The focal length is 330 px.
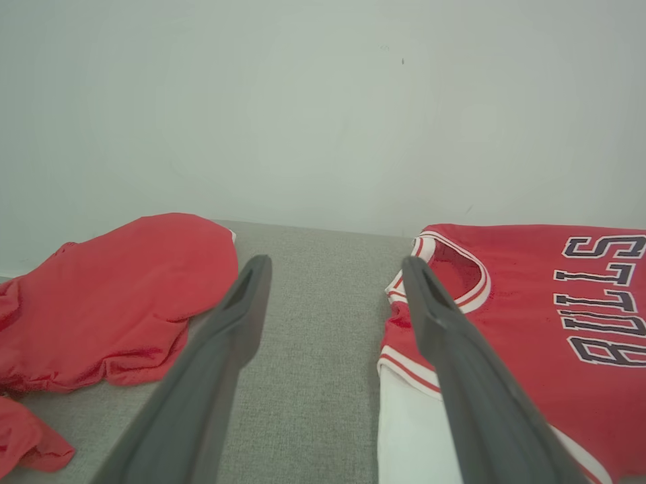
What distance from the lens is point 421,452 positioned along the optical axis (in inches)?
7.60

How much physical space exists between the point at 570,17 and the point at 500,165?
25.2cm

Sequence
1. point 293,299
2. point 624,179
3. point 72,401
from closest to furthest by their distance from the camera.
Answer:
point 72,401 → point 293,299 → point 624,179

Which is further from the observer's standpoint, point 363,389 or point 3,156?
point 3,156

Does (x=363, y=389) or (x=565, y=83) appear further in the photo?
(x=565, y=83)

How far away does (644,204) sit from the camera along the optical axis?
2.062ft

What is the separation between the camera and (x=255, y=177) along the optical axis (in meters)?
0.630

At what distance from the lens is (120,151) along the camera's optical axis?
2.005 feet

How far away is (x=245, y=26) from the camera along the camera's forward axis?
20.89 inches

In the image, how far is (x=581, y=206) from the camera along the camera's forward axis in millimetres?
636

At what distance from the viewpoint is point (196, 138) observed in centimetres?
60.1

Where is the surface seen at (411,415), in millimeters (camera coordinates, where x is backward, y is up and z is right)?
(-211, -118, 60)

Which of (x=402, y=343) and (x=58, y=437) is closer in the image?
(x=58, y=437)

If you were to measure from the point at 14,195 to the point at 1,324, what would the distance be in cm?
57.6

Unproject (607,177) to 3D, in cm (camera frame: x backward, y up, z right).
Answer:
(-61.1, 12.7, 55.4)

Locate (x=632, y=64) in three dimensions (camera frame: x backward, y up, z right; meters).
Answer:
(-0.534, 0.308, 0.532)

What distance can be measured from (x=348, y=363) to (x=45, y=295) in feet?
0.896

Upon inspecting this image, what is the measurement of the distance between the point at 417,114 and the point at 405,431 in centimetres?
52.6

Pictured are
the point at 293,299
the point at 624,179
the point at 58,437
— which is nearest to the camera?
the point at 58,437

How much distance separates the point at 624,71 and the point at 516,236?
0.469 metres

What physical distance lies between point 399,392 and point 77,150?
710 mm

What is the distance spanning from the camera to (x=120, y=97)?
0.573 metres

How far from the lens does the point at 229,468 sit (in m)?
0.179
